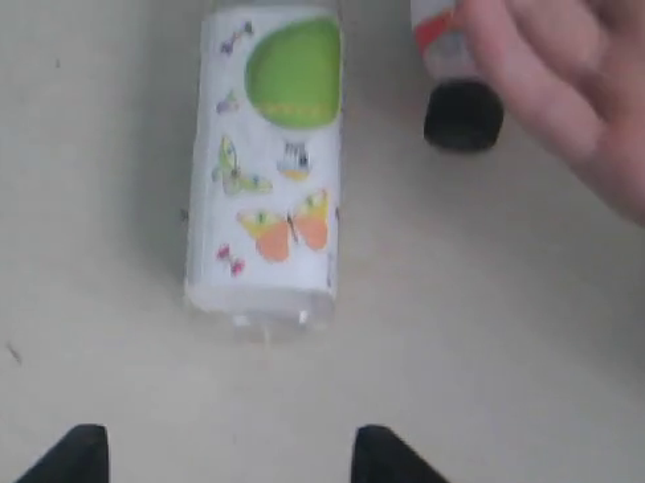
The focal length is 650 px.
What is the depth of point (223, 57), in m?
0.267
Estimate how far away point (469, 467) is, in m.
0.282
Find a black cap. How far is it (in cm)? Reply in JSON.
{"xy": [464, 119], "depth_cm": 26.4}
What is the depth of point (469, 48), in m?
0.223
